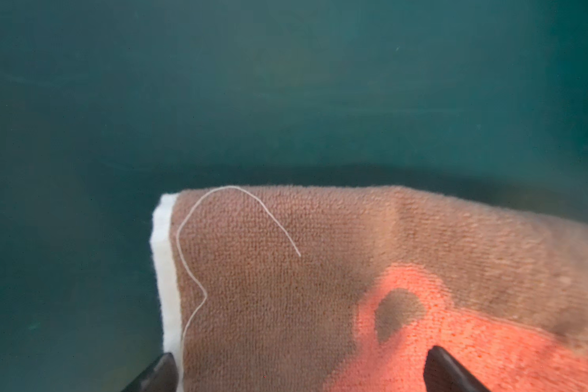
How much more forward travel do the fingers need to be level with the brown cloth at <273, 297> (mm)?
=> 15 mm.
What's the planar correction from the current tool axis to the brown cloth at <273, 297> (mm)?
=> Left 9 mm / up 10 mm.
